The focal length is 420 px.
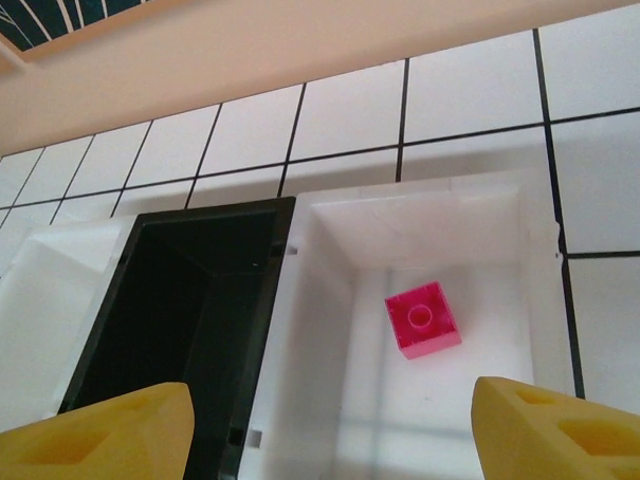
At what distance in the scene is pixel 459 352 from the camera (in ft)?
0.751

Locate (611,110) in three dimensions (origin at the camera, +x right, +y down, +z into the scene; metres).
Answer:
(0.186, -0.082, 0.265)

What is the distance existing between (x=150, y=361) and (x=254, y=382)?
0.380 ft

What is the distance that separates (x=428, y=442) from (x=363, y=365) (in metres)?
0.054

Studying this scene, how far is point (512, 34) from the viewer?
1.081ft

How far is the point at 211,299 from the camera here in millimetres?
315

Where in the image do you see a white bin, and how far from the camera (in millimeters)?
(426, 197), 198 millimeters

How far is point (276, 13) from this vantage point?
0.357 meters

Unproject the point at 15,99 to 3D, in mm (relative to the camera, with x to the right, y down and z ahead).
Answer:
(-371, -171, 508)

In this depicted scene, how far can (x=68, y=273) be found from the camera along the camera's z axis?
343 mm

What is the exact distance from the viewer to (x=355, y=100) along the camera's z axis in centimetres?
36.5

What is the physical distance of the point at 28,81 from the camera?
1.565 ft

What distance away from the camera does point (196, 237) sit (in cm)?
27.2

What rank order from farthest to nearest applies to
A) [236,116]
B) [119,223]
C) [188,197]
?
[236,116]
[188,197]
[119,223]

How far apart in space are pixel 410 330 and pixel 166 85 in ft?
1.239

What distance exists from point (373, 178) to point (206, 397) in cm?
19.5

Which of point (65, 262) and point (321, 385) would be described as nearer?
point (321, 385)

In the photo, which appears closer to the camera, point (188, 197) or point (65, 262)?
point (65, 262)
